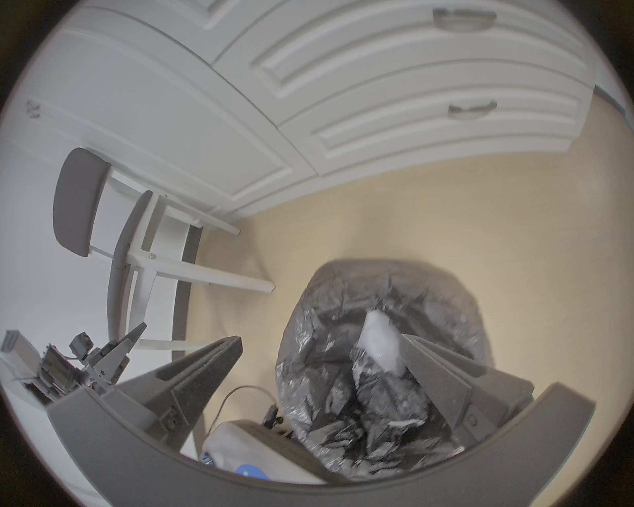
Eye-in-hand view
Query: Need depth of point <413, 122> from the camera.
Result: ~0.270 m.
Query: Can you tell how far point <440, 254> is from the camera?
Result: ~0.325 m.
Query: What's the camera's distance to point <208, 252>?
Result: ~0.910 m.
